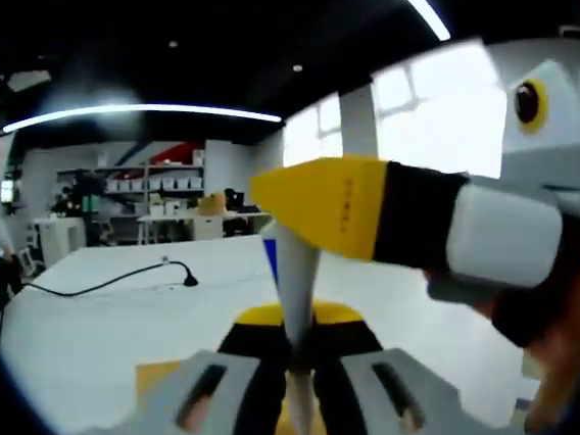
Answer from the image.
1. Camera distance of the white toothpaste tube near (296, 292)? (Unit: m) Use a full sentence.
The photo places the white toothpaste tube near (296, 292) at a depth of 0.08m.
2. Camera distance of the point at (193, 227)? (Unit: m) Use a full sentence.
The photo places the point at (193, 227) at a depth of 2.68m.
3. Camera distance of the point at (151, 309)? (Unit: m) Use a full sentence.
The photo places the point at (151, 309) at a depth of 0.31m.
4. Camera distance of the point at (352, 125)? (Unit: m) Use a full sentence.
The photo places the point at (352, 125) at a depth of 2.76m.
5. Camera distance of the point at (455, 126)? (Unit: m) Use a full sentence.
The photo places the point at (455, 126) at a depth of 1.58m.
